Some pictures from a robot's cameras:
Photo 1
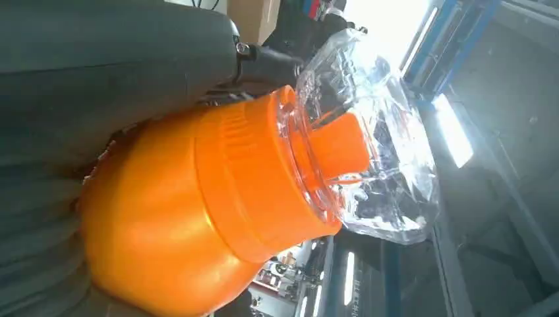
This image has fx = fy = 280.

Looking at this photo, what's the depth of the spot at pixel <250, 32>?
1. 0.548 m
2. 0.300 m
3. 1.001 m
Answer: 3.
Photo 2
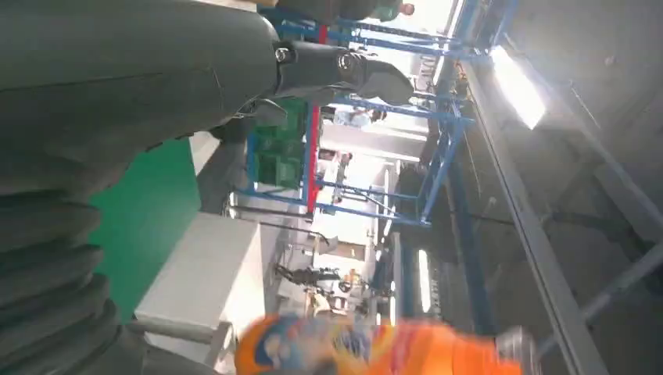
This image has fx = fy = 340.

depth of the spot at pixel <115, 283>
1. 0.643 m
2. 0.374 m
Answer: 1.
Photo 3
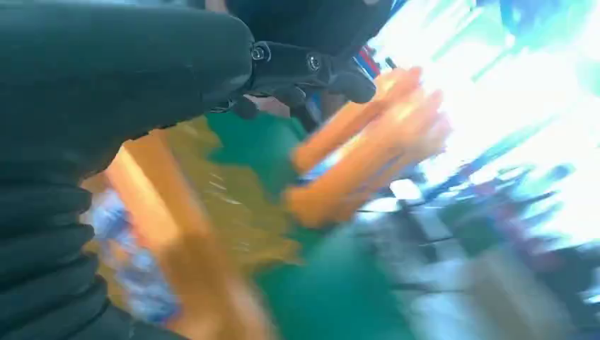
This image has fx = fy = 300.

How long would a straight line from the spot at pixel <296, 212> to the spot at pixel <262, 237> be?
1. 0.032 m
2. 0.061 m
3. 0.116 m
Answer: 3.
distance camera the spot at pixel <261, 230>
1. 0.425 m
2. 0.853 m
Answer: 1.
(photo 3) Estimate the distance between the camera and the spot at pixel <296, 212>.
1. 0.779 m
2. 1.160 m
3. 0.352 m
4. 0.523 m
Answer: 4.
